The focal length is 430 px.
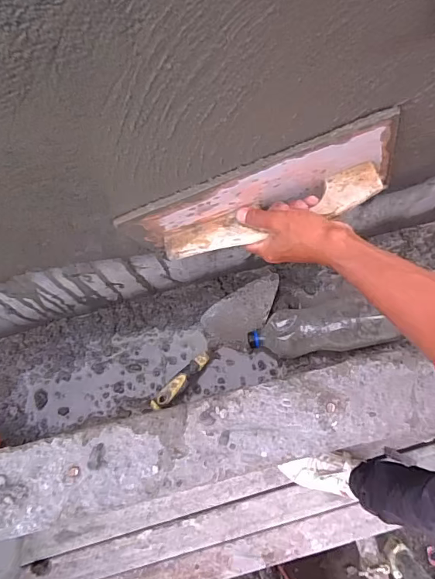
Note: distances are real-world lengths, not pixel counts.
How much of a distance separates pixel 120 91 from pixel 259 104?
0.411 ft

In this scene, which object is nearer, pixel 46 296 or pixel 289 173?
pixel 289 173

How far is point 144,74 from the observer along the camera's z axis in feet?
1.05

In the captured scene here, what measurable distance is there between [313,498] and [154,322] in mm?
653

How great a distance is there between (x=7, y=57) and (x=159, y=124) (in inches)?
5.02

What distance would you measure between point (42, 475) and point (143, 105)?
39.8cm

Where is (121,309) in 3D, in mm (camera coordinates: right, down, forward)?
(-179, 37, 811)

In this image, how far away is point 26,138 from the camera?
1.171 ft

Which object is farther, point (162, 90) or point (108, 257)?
point (108, 257)

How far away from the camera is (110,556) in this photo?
1.10 meters

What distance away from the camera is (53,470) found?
478 millimetres

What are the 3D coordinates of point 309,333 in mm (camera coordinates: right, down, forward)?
(159, 75, 745)

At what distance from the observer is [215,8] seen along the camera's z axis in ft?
0.94

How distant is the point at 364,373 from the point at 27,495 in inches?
15.56

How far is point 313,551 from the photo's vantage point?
1064 millimetres

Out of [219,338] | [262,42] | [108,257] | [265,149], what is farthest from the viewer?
[219,338]

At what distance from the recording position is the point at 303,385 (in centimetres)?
48.8

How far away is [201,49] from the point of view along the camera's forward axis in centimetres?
31.3

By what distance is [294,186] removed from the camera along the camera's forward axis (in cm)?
52.2

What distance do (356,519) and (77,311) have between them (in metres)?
0.84

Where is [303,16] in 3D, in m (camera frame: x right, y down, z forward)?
(0.061, -0.196, 0.308)

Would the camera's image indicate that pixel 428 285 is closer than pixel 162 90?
No

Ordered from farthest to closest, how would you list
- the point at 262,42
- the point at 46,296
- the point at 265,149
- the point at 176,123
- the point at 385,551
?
the point at 385,551 → the point at 46,296 → the point at 265,149 → the point at 176,123 → the point at 262,42
